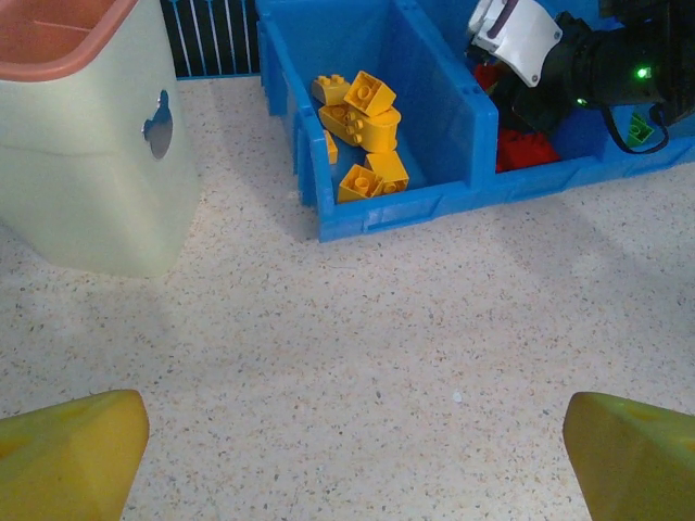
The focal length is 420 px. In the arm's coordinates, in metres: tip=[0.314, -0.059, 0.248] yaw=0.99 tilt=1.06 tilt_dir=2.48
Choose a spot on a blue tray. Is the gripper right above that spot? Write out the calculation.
Blue tray: pixel (406, 42)
Going straight down, the gripper lands at: (309, 498)
Offset right in the image ≈ 0.071 m
Offset up in the image ≈ 0.398 m
Image right, in the arm's axes = (cos(yaw), sin(yaw)) = (cos(0.99), sin(0.99)) = (0.549, 0.836)
Image up, in the arm's axes = (-sin(yaw), cos(yaw)) = (-0.836, 0.549)
Move = offset right · image right + offset up · image up = 0.071 · (0.549, 0.836) + 0.398 · (-0.836, 0.549) = (-0.294, 0.278) m
Goal = tip + move = (0.314, -0.059) + (-0.294, 0.278) = (0.020, 0.219) m
Length of the move = √((-0.294)² + 0.278²) = 0.405 m
Lined up (within 0.02 m)? 0.405 ≥ 0.02, so no
